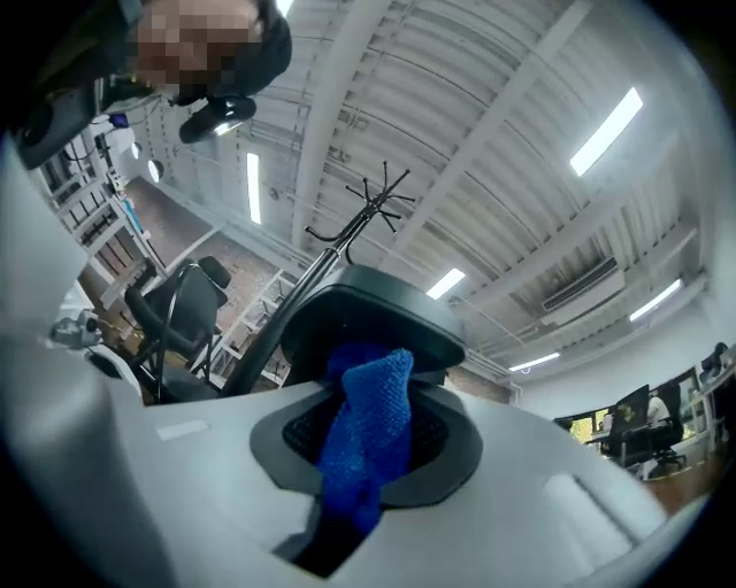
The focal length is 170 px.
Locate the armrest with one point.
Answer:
(375, 309)

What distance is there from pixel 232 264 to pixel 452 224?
3.919m

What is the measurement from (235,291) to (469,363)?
5.276 m

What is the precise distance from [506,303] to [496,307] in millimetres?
202

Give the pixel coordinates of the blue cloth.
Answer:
[370, 419]

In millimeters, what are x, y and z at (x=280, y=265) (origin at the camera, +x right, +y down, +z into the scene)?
(-1865, -507, 3233)

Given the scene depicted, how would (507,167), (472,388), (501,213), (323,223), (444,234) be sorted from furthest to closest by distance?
(472,388)
(323,223)
(444,234)
(501,213)
(507,167)

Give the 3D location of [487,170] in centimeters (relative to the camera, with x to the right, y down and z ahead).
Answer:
(131.9, -138.5, 152.2)

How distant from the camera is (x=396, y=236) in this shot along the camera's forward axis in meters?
2.626

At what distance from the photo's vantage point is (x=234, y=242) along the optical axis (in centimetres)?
304.9

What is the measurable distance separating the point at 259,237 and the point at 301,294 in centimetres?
361.3

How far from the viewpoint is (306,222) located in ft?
8.988

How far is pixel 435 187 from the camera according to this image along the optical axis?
5.731ft

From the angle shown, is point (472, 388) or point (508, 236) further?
point (472, 388)

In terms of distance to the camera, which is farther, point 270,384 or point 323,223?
point 323,223

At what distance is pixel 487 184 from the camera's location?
1635 mm

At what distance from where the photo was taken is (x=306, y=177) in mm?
2028

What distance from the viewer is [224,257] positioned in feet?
9.228

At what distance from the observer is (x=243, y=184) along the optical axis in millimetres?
2513
